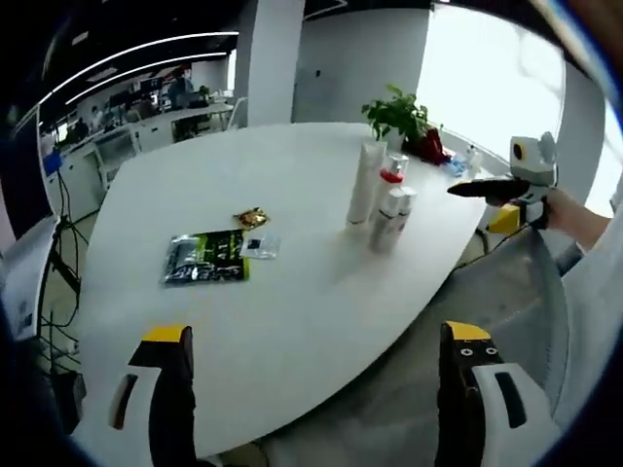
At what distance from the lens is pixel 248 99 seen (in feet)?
7.35

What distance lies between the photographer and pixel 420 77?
1697 mm

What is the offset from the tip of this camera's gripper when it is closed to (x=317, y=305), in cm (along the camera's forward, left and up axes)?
(15.7, -0.5, -5.1)

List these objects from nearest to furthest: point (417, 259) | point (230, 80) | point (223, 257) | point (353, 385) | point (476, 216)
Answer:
point (353, 385) → point (223, 257) → point (417, 259) → point (476, 216) → point (230, 80)

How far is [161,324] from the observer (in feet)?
0.69

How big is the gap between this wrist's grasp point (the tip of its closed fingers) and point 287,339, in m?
0.14

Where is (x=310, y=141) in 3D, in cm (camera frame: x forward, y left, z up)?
(89.2, 2.7, 42.5)

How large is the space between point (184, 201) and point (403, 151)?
3.491 feet

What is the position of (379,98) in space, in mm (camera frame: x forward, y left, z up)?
(2228, -842, 1788)

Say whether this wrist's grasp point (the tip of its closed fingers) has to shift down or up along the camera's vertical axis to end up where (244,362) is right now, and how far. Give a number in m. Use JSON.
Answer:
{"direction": "down", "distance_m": 0.106}

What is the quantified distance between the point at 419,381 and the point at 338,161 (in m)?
0.70

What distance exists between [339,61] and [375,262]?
10.779ft

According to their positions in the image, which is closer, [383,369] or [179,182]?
[383,369]

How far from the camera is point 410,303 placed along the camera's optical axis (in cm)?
29.4

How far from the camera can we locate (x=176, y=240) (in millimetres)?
335

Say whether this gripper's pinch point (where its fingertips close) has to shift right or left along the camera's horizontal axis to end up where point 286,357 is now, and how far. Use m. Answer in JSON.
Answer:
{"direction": "left", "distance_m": 0.033}

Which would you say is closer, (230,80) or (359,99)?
(359,99)

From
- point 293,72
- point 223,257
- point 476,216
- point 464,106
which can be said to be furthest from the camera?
point 293,72

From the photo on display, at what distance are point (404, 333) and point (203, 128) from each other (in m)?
3.66

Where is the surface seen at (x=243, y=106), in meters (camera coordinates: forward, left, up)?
(2.322, 0.987, 1.739)

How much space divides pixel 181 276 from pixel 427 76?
2.80 metres

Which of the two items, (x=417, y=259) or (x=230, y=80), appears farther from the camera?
(x=230, y=80)

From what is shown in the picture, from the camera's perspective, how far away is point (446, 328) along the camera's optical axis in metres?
0.09

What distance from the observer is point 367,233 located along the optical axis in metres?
0.41

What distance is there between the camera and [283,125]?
1131 mm

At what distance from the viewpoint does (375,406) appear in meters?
0.17

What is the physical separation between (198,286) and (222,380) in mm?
150
